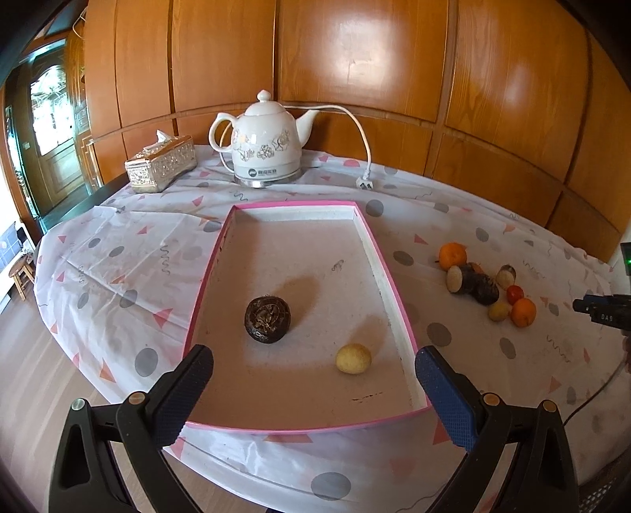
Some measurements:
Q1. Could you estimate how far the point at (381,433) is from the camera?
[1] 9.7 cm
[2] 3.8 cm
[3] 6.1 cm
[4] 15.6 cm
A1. [4] 15.6 cm

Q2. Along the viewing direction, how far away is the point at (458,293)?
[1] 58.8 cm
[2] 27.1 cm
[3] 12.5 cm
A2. [2] 27.1 cm

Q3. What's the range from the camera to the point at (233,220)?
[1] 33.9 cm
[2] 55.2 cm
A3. [1] 33.9 cm

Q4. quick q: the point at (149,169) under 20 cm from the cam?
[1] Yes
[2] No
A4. [2] No

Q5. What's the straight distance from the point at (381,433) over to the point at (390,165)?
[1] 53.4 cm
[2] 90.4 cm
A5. [1] 53.4 cm

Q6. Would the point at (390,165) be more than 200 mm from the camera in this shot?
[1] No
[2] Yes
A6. [2] Yes

